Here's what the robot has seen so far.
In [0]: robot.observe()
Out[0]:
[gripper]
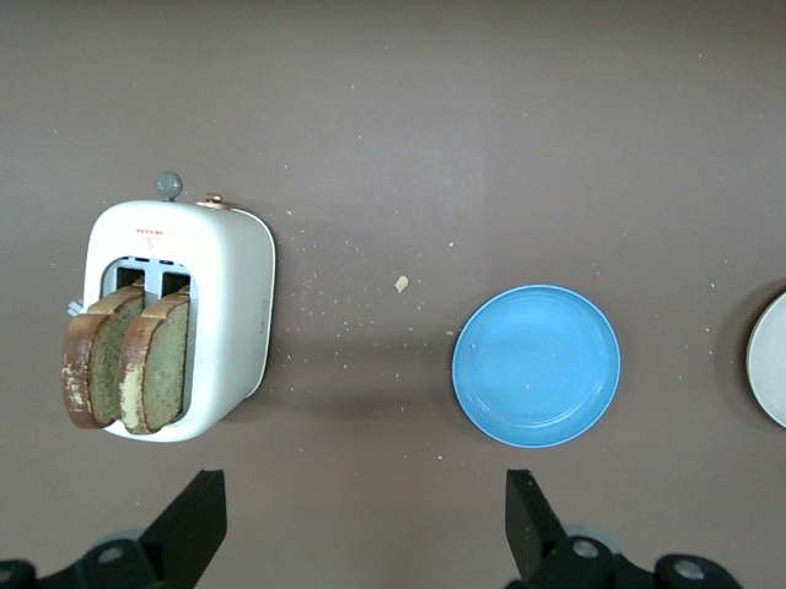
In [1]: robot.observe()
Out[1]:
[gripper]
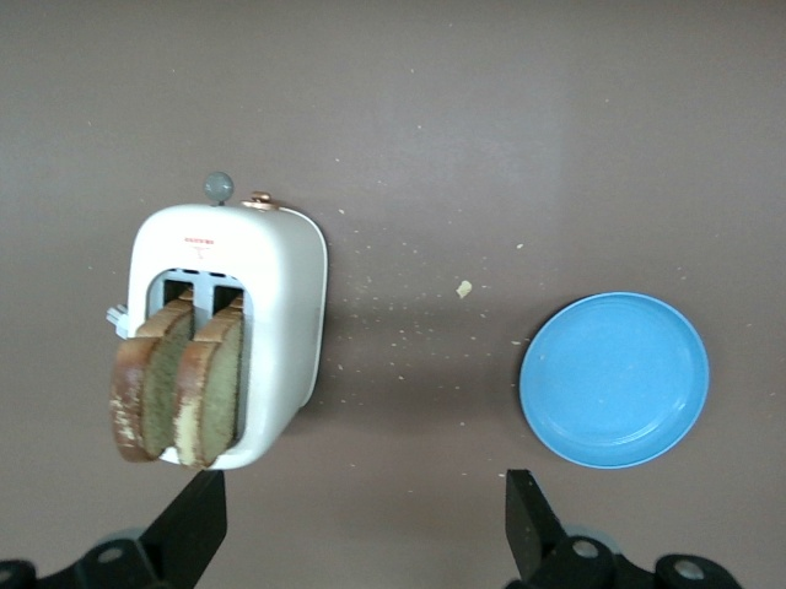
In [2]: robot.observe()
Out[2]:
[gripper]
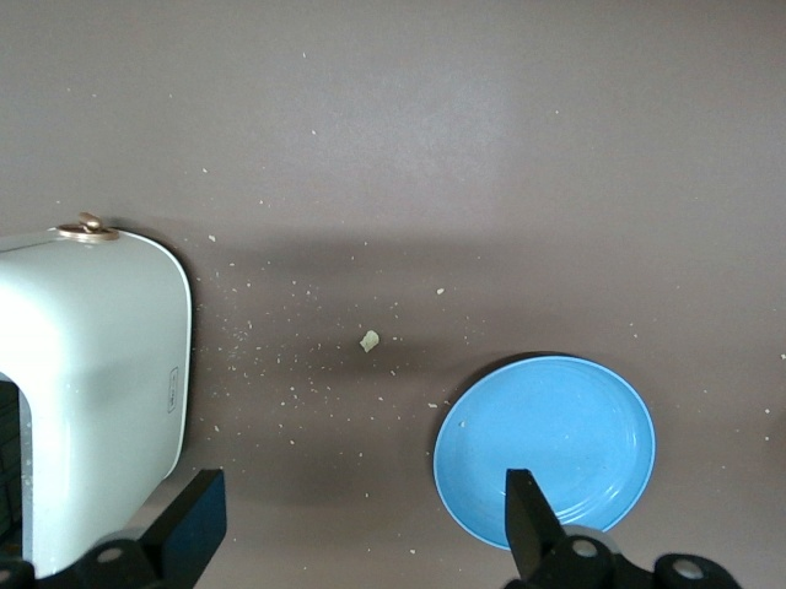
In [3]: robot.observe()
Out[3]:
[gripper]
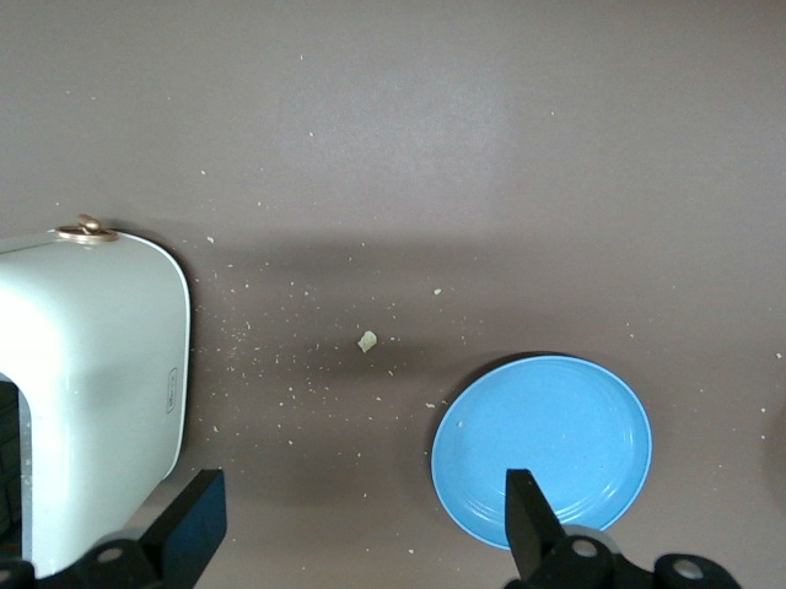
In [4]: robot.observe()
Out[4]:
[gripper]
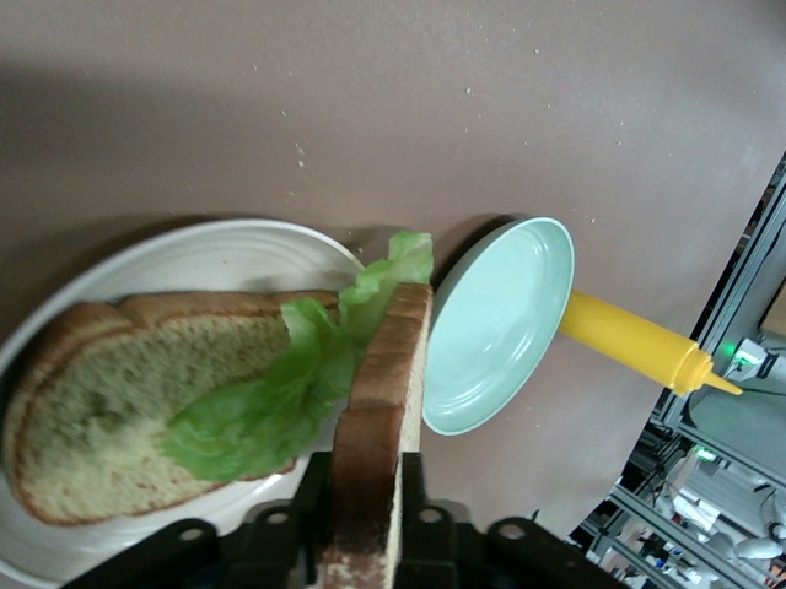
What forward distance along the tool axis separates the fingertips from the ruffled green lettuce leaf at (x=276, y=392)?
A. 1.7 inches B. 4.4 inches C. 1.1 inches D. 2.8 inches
D.
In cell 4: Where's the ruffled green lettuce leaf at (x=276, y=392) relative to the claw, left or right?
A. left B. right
A.
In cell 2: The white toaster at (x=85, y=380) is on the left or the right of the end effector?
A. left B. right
A.
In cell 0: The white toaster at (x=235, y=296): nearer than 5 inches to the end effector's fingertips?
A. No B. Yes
A.
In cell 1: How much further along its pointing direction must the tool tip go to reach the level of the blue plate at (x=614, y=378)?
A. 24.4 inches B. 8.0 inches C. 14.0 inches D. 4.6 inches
C.
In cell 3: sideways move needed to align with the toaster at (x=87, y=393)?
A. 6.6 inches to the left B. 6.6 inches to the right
A.
